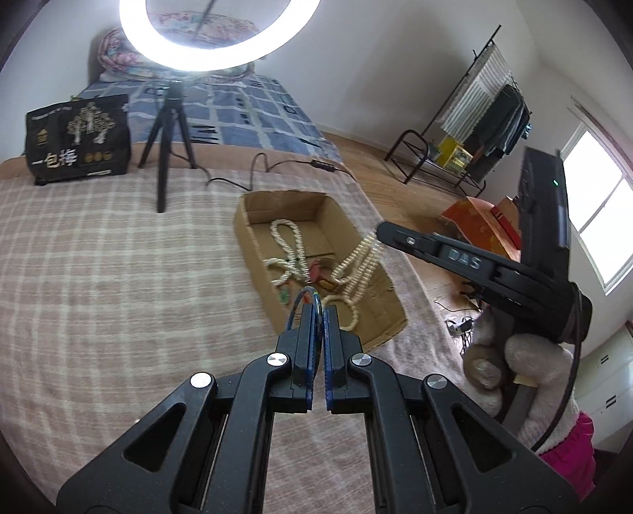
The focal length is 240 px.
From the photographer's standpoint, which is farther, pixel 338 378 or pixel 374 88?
pixel 374 88

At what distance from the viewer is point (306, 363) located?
0.077 m

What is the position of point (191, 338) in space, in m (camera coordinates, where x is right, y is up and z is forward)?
(-0.142, -0.101, 0.237)

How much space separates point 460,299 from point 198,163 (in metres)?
1.317

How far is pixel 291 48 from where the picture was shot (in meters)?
1.136

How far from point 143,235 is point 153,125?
0.186 meters

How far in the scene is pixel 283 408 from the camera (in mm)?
66

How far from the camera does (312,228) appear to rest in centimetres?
43.8

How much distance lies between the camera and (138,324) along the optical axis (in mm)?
214

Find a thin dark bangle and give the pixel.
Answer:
(298, 307)

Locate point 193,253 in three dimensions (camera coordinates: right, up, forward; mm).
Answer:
(-170, -6, 306)

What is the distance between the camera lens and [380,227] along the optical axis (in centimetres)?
20.0

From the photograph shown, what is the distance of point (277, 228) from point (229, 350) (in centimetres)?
21.4

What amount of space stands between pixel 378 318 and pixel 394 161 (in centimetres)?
200.5

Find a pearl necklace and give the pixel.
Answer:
(358, 266)

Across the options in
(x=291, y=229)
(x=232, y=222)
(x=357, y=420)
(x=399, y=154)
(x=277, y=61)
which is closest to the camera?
(x=357, y=420)

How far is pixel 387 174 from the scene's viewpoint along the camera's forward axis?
176.8cm

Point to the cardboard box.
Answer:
(246, 237)

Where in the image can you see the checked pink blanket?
(99, 277)

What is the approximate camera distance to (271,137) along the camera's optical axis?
0.654 meters

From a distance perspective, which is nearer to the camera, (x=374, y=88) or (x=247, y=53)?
(x=247, y=53)
